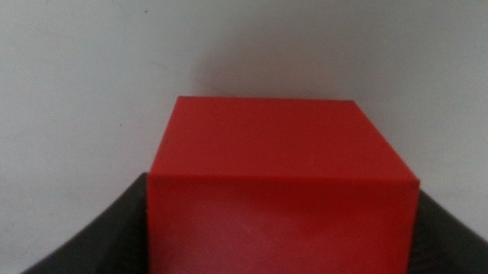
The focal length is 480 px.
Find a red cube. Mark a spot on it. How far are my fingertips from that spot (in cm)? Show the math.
Where the fingertips would meet: pixel (269, 209), depth ≈ 11.9 cm
Red cube: pixel (283, 184), depth ≈ 9.8 cm
Ahead = object depth − fingertip depth = 9.8 − 11.9 = -2.1 cm
Right of the fingertips ≈ 0.2 cm
Down from the fingertips ≈ -1.1 cm
Distance = √(ahead² + right² + down²) = √((-2.1)² + 0.2² + (-1.1)²) = 2.4 cm
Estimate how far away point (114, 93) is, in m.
0.145
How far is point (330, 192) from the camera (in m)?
0.098
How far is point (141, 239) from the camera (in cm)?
9.5
